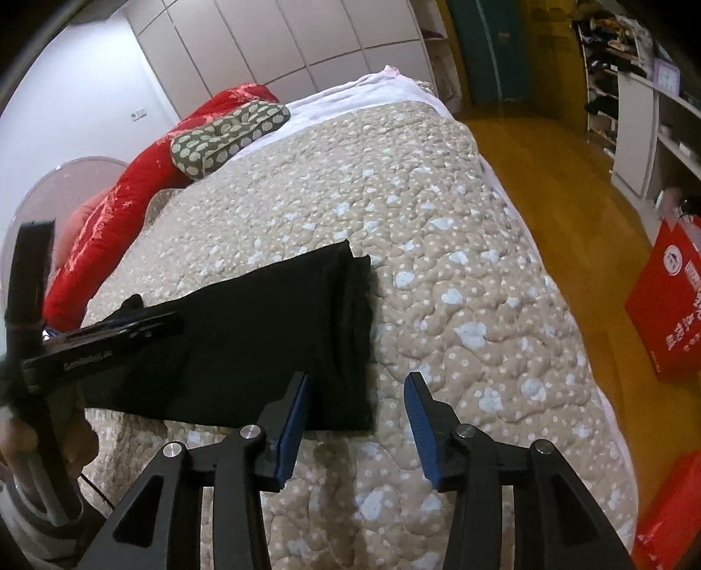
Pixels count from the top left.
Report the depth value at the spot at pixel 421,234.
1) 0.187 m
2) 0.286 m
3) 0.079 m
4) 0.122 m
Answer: 1)
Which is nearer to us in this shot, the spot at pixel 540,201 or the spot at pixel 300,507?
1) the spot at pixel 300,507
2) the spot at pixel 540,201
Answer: 1)
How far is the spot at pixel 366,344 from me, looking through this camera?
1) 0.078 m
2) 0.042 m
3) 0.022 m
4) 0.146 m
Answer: 4)
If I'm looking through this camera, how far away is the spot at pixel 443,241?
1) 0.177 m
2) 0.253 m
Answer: 1)
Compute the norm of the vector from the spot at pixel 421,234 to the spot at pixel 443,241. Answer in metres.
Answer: 0.018 m
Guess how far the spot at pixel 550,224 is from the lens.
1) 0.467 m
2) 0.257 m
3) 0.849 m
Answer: 3)
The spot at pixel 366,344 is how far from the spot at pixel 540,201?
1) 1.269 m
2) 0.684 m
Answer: 1)
